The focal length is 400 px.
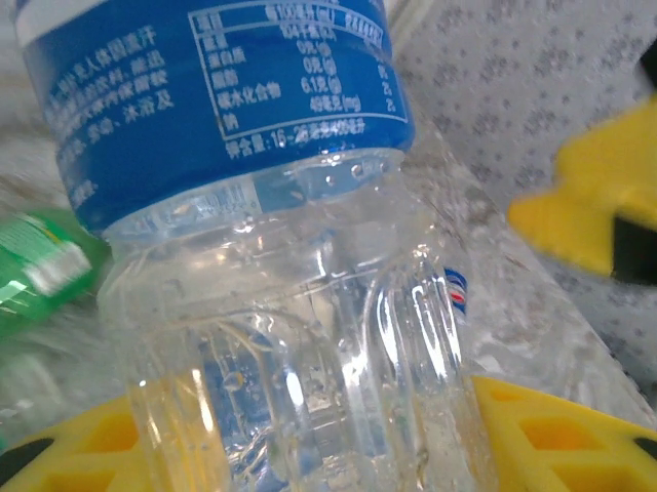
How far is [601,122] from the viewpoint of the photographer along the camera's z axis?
1.837 ft

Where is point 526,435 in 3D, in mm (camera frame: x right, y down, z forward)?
(32, 31, 66)

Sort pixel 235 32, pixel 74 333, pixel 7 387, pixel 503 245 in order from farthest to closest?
pixel 503 245
pixel 74 333
pixel 7 387
pixel 235 32

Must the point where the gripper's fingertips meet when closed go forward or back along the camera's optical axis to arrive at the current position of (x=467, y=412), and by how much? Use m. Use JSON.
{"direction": "back", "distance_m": 0.024}

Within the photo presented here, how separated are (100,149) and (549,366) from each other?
21.17 inches

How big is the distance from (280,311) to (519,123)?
0.68 metres

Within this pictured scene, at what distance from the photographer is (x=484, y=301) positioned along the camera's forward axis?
1.593 ft

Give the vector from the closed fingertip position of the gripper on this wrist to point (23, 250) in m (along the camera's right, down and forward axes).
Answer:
(-0.174, -0.033, 0.129)

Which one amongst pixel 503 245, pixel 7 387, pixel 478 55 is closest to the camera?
pixel 7 387

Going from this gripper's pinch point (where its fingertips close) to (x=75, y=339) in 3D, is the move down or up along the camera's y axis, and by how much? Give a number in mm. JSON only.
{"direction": "down", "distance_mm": 27}

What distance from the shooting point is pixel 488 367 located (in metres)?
0.43

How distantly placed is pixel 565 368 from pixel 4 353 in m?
0.56

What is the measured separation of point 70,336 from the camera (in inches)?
10.38

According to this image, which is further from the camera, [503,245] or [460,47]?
[460,47]

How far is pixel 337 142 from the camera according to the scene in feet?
0.24

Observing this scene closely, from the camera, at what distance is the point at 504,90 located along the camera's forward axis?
2.102 feet

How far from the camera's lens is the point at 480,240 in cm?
54.9

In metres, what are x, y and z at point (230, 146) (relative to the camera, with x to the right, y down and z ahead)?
(-0.017, -0.017, 0.068)

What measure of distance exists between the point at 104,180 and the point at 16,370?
9.62 inches

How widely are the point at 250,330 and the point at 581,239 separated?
0.711ft

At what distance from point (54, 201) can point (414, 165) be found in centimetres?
42.3

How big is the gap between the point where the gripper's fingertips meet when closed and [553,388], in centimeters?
47.1

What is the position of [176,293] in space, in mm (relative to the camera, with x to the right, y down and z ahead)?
(-28, 8, 72)

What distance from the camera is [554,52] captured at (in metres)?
0.58

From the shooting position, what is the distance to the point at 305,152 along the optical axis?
0.07 meters

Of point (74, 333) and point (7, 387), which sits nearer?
point (7, 387)

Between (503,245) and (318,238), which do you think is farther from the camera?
(503,245)
